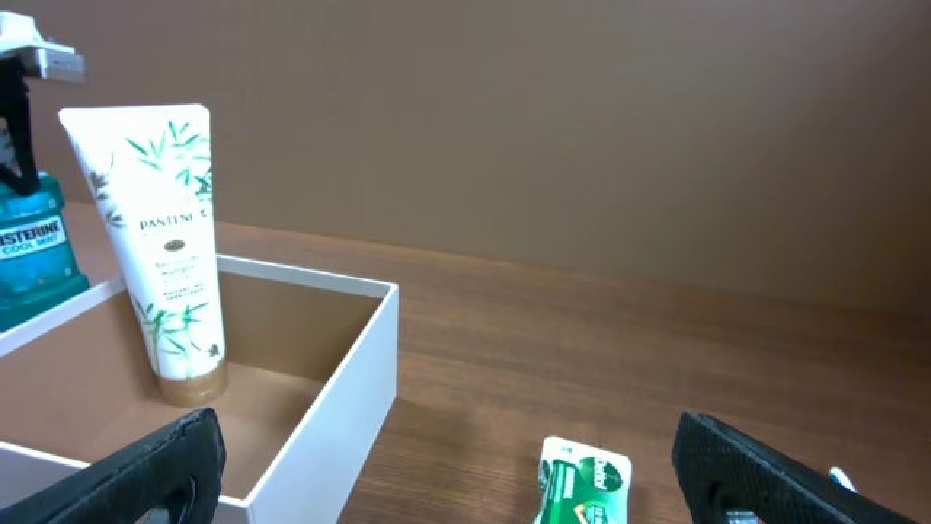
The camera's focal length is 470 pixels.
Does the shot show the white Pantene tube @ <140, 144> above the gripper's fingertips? Yes.
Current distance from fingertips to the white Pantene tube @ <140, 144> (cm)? Measured from the fingertips, the white Pantene tube @ <140, 144> is 28.5 centimetres away.
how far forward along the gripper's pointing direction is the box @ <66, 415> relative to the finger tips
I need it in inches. In the gripper's forward direction, the gap from the tips to the box @ <66, 415> measures 5.9 inches.
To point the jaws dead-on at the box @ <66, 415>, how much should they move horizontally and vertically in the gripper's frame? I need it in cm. To center the box @ <66, 415> on the tool axis, the gripper moves 24.5 centimetres to the left and 13.6 centimetres down.
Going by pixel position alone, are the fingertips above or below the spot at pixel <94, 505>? The fingertips appear above the spot at pixel <94, 505> in the photo.
